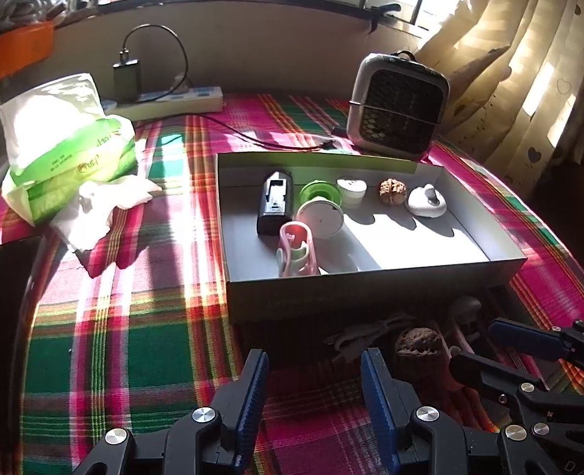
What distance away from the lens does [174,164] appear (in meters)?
0.289

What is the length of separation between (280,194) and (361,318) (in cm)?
11.0

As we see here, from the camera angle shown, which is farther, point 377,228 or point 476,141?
point 476,141

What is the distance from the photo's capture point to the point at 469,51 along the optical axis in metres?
0.509

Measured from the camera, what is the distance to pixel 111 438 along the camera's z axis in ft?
0.190

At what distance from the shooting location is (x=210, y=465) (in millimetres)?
58

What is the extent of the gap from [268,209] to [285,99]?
0.394 metres

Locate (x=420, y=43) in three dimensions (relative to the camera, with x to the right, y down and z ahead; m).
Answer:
(0.262, -0.435, 0.515)

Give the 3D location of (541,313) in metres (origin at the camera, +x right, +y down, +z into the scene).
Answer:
(0.232, 0.062, 0.203)

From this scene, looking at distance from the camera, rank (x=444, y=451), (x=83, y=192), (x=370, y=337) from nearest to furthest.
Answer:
(x=444, y=451) → (x=370, y=337) → (x=83, y=192)

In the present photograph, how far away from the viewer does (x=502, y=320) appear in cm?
15.2

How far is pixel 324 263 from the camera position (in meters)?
0.205

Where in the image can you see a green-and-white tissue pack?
[64,143]

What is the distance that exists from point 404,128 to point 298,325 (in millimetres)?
291

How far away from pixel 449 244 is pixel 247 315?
0.641 ft

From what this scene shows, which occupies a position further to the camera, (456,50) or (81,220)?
(456,50)

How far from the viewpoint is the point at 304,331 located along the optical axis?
16.6 cm

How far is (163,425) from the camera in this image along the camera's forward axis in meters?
0.115
